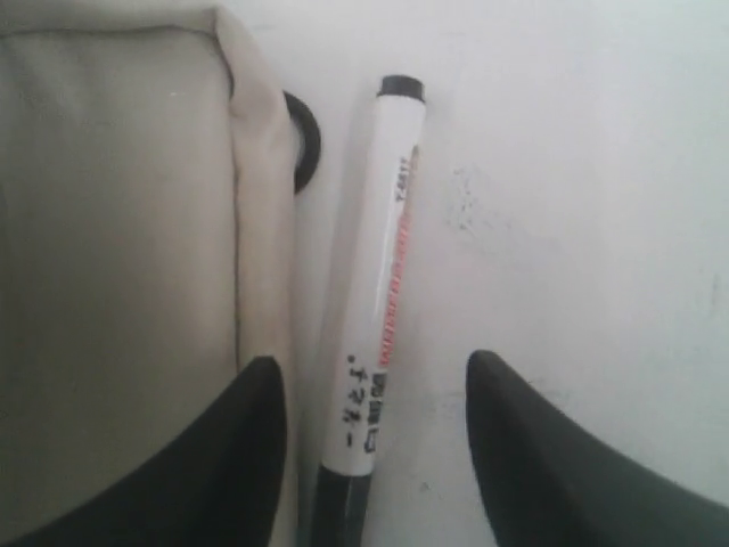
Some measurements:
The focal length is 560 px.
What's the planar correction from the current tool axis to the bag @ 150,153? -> 5.6 centimeters left; 4.6 centimeters up
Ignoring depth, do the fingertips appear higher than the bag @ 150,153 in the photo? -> No
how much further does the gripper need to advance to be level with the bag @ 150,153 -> About 4.5 centimeters
